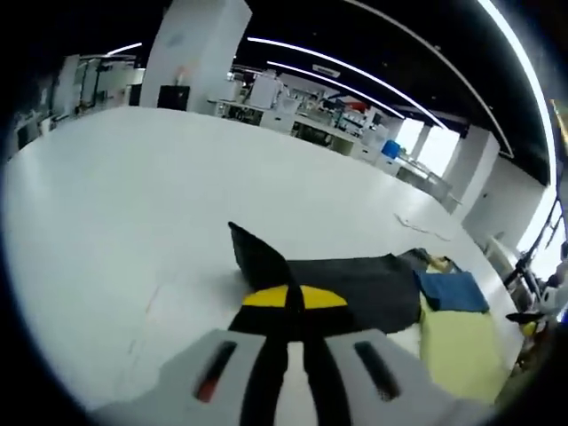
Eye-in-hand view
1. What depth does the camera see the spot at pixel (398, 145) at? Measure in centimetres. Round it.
237
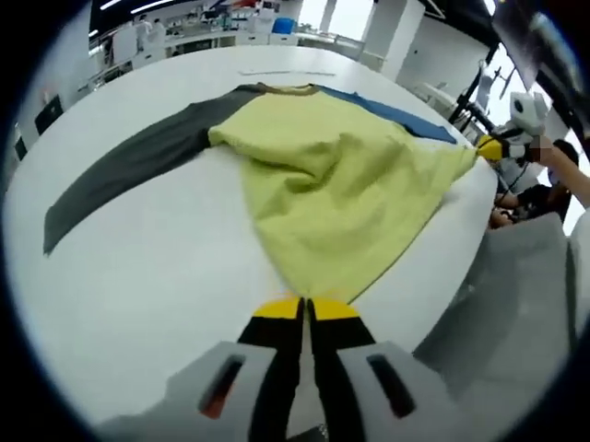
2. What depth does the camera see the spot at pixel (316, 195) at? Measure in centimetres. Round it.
18
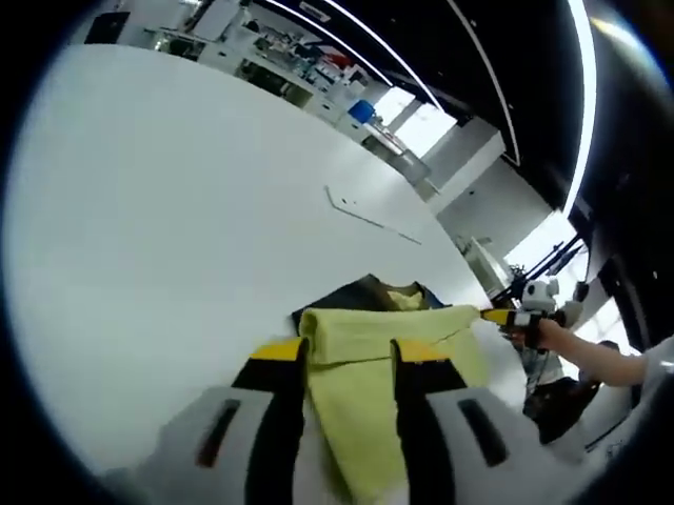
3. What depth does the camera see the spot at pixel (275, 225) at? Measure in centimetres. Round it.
23
